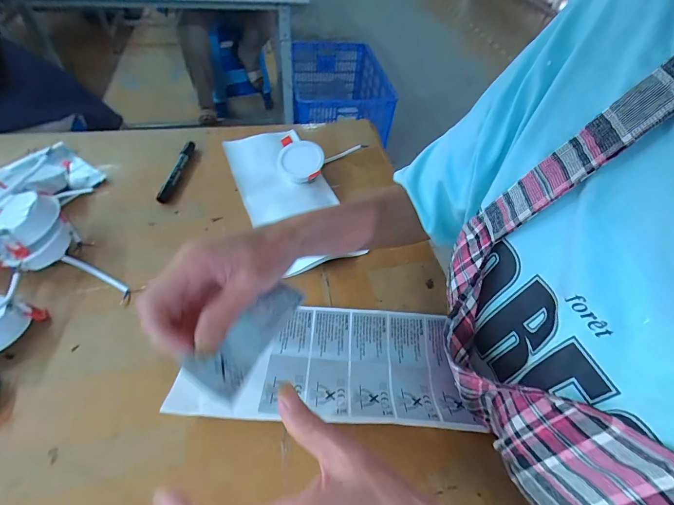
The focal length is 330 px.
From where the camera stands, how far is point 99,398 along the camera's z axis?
313mm

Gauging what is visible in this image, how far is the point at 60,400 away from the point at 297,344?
0.742 feet

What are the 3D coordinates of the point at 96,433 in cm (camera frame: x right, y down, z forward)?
(-21.3, 16.0, 29.6)

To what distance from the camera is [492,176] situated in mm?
266

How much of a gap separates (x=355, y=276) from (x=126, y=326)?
0.263 m

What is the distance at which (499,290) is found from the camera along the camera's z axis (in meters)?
0.235

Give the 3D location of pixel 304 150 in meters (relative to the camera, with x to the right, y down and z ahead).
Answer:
(-0.052, -0.164, 0.534)

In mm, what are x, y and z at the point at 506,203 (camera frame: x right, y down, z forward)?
(117, -34, 230)

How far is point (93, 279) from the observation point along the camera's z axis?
397 millimetres

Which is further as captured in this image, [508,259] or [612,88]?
[508,259]

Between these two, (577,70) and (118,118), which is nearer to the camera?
(577,70)

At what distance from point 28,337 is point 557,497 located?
47.3cm

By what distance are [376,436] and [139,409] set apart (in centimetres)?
21.8

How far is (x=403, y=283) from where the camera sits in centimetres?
42.7

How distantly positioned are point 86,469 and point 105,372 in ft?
0.265

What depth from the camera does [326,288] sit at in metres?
0.413

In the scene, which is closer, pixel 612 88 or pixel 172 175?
pixel 612 88

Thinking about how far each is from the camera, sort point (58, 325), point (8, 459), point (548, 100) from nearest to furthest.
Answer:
point (548, 100) → point (8, 459) → point (58, 325)

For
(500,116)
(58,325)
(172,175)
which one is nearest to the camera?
(500,116)

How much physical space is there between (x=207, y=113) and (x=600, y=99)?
198.6 cm

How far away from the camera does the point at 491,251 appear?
0.779 ft

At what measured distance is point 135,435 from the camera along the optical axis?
0.295 metres

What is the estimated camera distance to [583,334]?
0.611 feet
